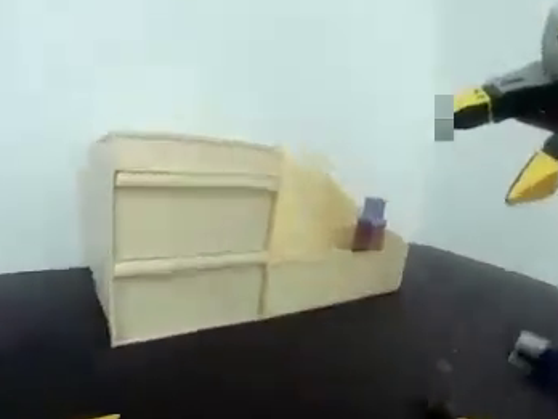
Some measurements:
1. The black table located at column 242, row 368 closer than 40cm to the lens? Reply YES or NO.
YES.
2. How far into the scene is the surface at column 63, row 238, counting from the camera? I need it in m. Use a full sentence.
In camera coordinates, the surface at column 63, row 238 has a depth of 0.355m.
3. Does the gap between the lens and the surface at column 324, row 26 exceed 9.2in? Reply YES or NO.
YES.
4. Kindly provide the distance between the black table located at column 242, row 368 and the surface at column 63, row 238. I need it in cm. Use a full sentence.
Measured in 3D, the distance from the black table located at column 242, row 368 to the surface at column 63, row 238 is 29.2cm.
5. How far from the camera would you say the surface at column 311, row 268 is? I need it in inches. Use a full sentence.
Relative to the camera, the surface at column 311, row 268 sits at a depth of 12.3in.
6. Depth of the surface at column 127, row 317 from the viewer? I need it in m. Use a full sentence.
The camera is separated from the surface at column 127, row 317 by 0.215m.
